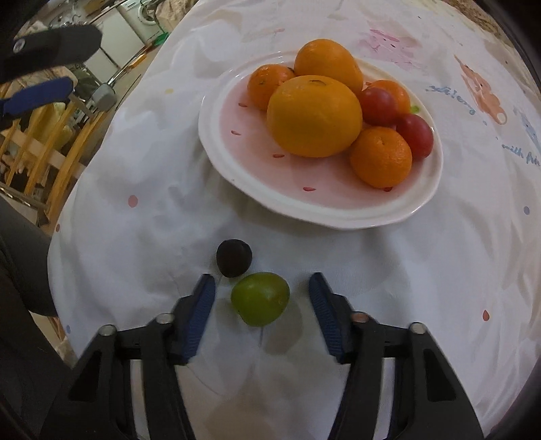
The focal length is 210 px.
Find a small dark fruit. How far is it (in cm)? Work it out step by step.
Pixel: (233, 254)
Edges: (234, 239), (234, 277)
Span in the image = 277 - 239 = 38 px
Actual span ≈ 2.3 cm
Distance = focal length × actual span / span in the image = 210 × 2.3 / 38 = 12.7 cm
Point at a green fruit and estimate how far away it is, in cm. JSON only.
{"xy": [260, 297], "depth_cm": 10.5}
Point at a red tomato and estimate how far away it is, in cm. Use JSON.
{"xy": [412, 127], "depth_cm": 10.8}
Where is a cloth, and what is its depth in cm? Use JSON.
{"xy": [149, 213], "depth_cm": 14.7}
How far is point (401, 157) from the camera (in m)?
0.106
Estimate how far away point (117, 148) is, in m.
0.162
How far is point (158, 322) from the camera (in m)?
0.072
